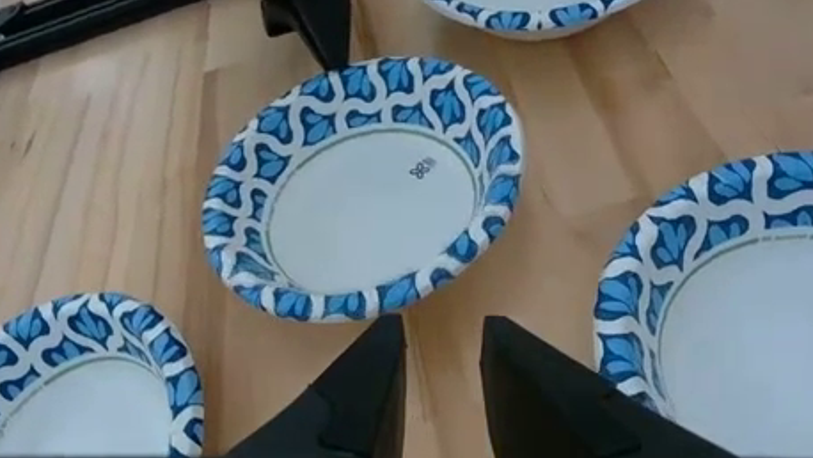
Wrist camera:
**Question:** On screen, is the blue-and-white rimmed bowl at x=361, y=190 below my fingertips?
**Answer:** No.

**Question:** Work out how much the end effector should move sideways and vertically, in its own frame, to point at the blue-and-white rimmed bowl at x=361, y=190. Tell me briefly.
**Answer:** Shift 3.8cm to the left and 3.6cm down.

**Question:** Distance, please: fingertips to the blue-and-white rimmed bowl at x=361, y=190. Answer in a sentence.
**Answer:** The straight-line distance between the gripper tips and the blue-and-white rimmed bowl at x=361, y=190 is 25.6cm.

